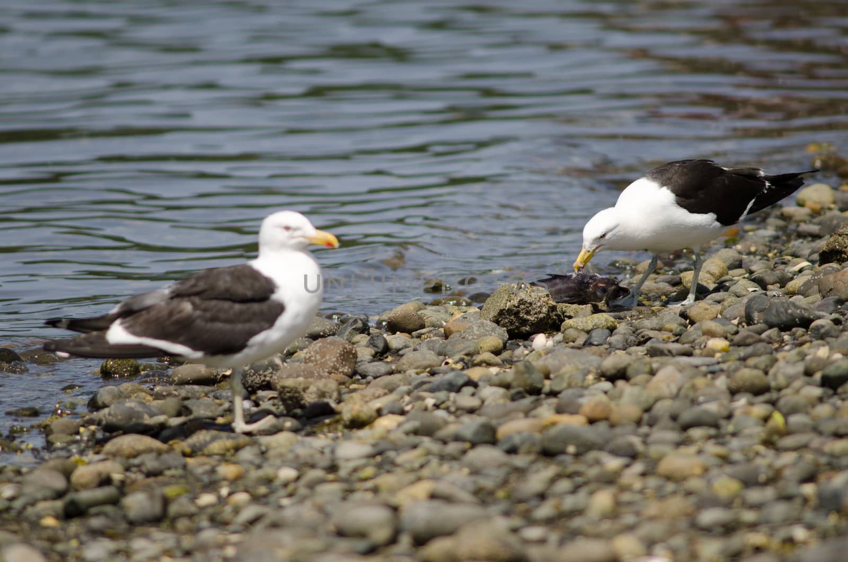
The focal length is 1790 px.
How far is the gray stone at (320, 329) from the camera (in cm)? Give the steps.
Edge pixels: (308, 328), (338, 328)
True span ≈ 26.8 cm
Span in the image = 338 - 308 = 30 px
Depth = focal length · true span / span in the image = 1790 · 26.8 / 30 = 1599.1 cm
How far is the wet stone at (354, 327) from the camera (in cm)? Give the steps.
Edge pixels: (335, 334), (366, 319)
True span ≈ 29.4 cm
Span in the image = √((366 - 335)² + (334 - 319)²) = 34 px
Depth = focal length · true span / span in the image = 1790 · 29.4 / 34 = 1547.8 cm
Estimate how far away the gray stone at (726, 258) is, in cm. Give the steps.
Edge pixels: (717, 251), (741, 266)
True span ≈ 29.2 cm
Span in the image = √((741 - 717)² + (266 - 251)²) = 28 px
Depth = focal length · true span / span in the image = 1790 · 29.2 / 28 = 1866.7 cm
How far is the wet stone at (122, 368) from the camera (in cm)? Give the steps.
Edge pixels: (100, 368), (140, 368)
True span ≈ 32.7 cm
Span in the image = 140 - 100 = 40 px
Depth = focal length · true span / span in the image = 1790 · 32.7 / 40 = 1463.3 cm
